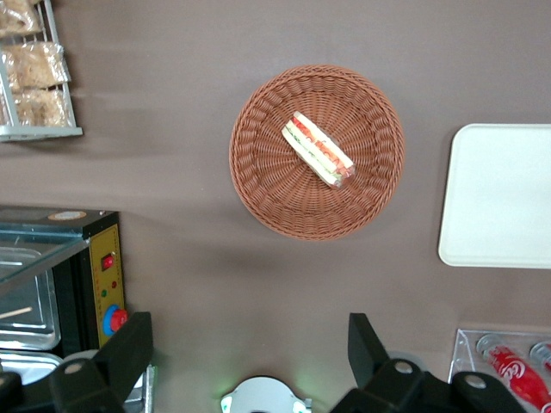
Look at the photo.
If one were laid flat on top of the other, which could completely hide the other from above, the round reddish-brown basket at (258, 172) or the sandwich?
the round reddish-brown basket
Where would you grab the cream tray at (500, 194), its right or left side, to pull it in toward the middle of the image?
left
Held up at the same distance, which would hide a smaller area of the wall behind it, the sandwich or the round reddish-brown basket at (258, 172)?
the sandwich
